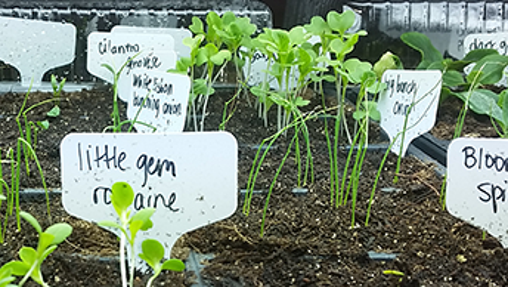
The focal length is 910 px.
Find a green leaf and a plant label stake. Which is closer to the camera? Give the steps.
Green leaf: at (423, 48), depth ~ 47.7 cm
Plant label stake: at (152, 178), depth ~ 31.5 cm
Compare the depths: 31.5 < 47.7
Closer: plant label stake
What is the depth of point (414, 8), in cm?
51.0
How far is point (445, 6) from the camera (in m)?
0.512
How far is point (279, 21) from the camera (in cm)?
55.1
